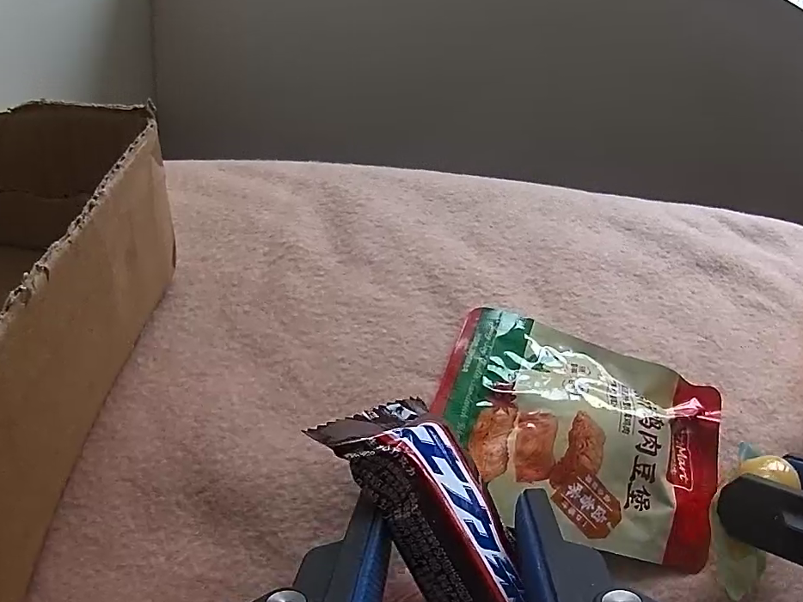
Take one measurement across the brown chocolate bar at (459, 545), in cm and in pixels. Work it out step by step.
Real size ≈ 2.3 cm
Edge pixels: (413, 577), (500, 518)
Size in pixels = √((500 − 413)² + (577 − 518)²) = 105 px
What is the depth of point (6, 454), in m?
0.083
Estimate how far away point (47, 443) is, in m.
0.103
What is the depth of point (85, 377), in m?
0.119
